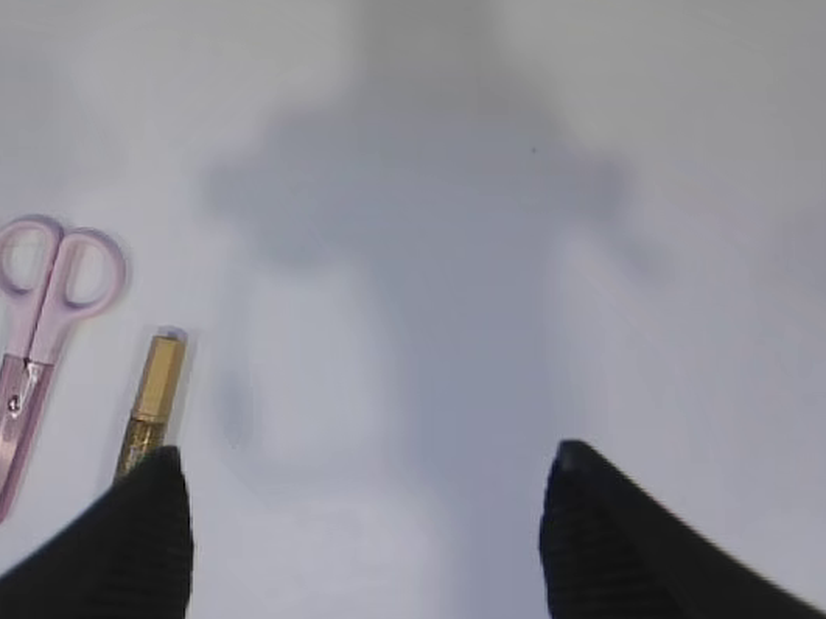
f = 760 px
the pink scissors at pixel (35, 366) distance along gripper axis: 17 centimetres
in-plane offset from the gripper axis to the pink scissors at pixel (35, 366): 13 centimetres left, 7 centimetres down
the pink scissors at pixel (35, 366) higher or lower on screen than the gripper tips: higher
